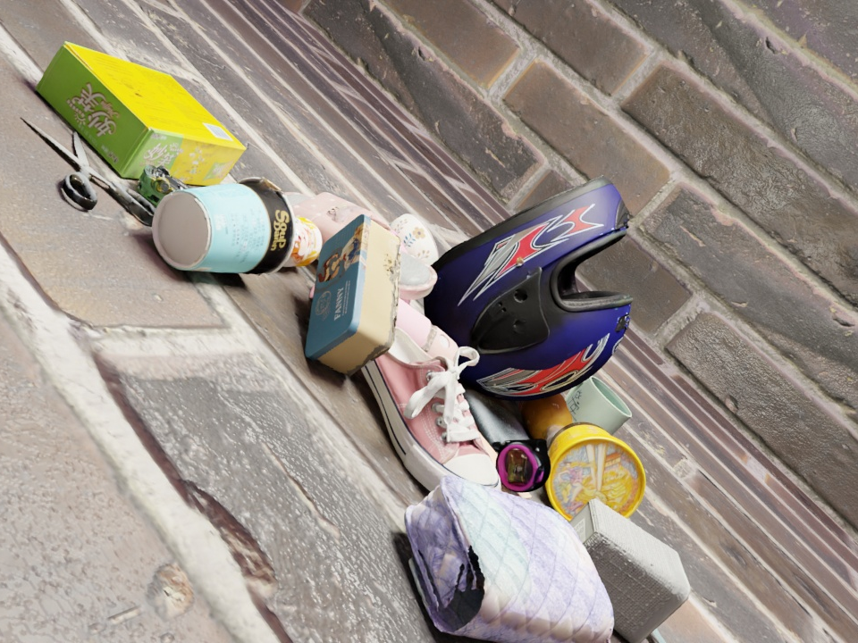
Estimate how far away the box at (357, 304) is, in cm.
90.0
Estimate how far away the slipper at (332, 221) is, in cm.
109.8
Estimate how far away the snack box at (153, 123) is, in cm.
99.6
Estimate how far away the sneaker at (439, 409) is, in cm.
85.4
